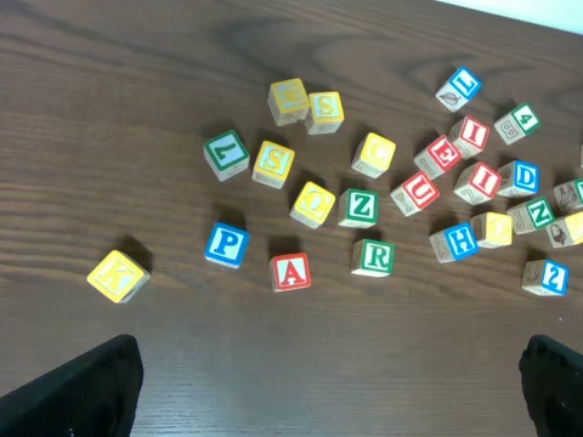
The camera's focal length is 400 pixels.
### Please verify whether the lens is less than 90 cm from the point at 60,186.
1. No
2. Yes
2

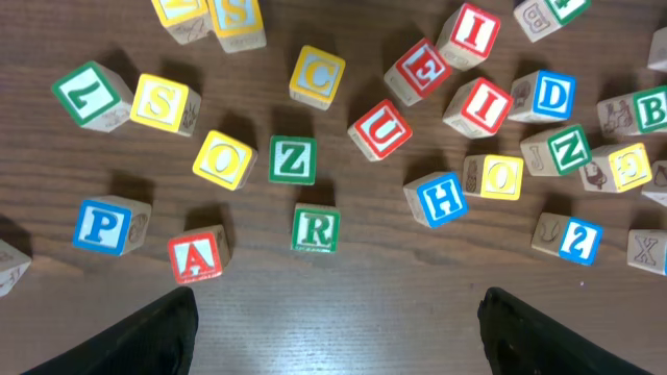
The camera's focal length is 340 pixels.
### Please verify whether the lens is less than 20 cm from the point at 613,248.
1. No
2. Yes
1

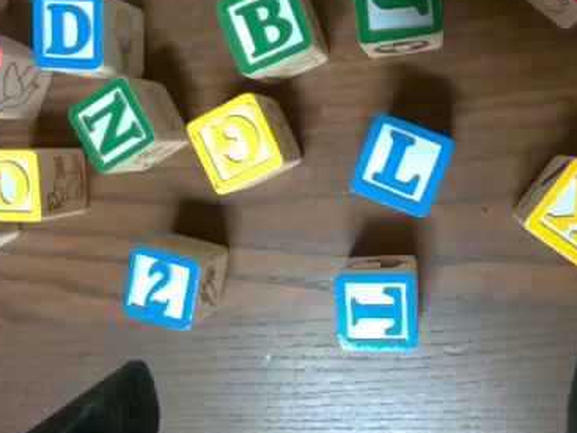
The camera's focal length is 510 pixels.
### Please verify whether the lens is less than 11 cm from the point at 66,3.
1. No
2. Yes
1

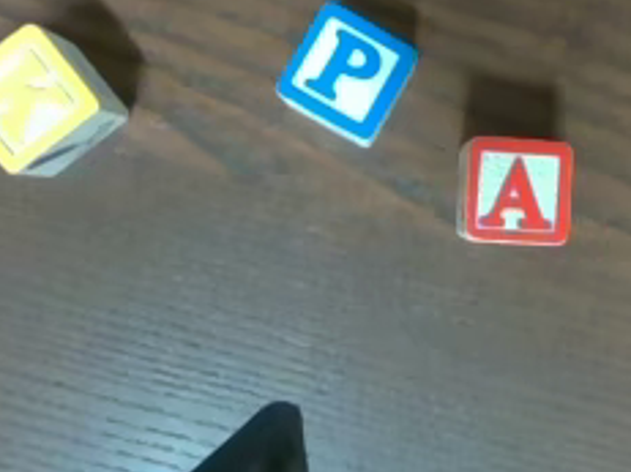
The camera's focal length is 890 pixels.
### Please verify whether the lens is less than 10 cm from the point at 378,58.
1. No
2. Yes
1

